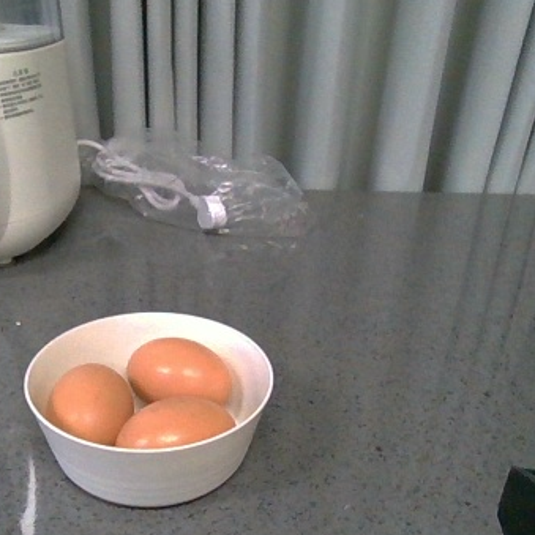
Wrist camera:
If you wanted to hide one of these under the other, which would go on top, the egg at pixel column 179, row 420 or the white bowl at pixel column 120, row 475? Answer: The white bowl.
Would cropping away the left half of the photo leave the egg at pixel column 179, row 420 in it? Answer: No.
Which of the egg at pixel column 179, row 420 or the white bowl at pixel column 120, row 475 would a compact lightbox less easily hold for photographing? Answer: The white bowl.
